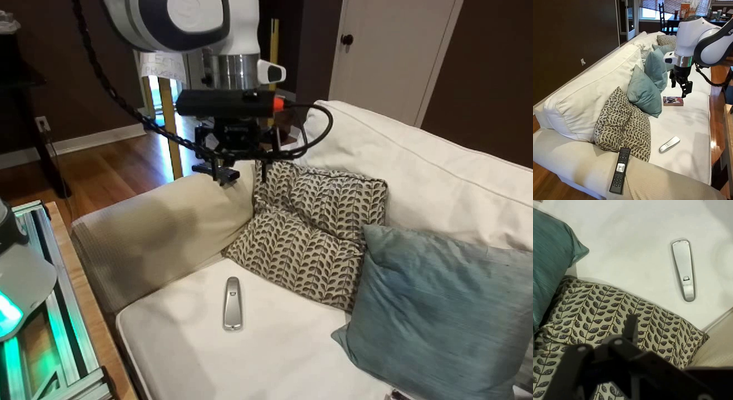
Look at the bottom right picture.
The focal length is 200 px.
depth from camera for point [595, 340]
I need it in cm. 48.7
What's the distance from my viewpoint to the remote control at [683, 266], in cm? 53.0
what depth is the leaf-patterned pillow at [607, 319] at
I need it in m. 0.501
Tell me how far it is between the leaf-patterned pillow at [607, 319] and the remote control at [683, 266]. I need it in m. 0.240
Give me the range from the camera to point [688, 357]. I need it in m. 0.558
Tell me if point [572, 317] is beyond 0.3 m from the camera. yes
